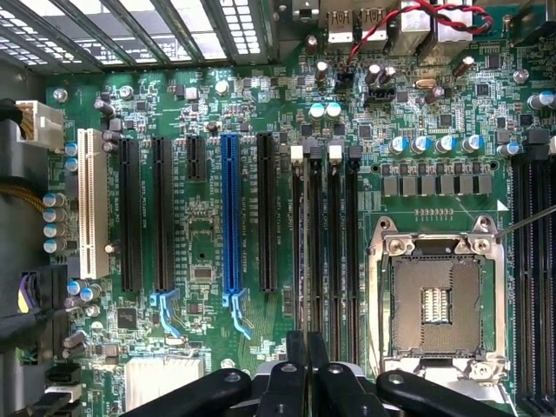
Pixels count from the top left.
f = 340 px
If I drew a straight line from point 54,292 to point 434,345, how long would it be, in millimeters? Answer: ~222 millimetres
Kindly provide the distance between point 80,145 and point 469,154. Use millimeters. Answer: ~222 millimetres
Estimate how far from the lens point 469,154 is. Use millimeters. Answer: ~195 millimetres
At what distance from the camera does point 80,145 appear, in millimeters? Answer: ~193 millimetres
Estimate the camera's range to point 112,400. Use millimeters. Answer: ~208 millimetres
